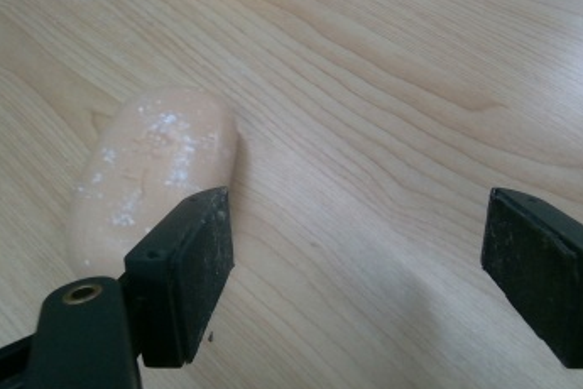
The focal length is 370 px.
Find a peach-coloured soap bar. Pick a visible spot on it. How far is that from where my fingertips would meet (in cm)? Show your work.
Where the fingertips would meet: pixel (357, 212), depth ≈ 11.2 cm
Peach-coloured soap bar: pixel (164, 154), depth ≈ 13.7 cm
Forward = object depth − fingertip depth = 13.7 − 11.2 = 2.5 cm
Right of the fingertips ≈ -7.0 cm
Down from the fingertips ≈ -2.0 cm
Total distance = √(forward² + right² + down²) = √(2.5² + (-7.0)² + (-2.0)²) = 7.7 cm
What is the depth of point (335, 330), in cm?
13.5
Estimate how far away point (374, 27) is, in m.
0.20
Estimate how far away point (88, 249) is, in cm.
12.5
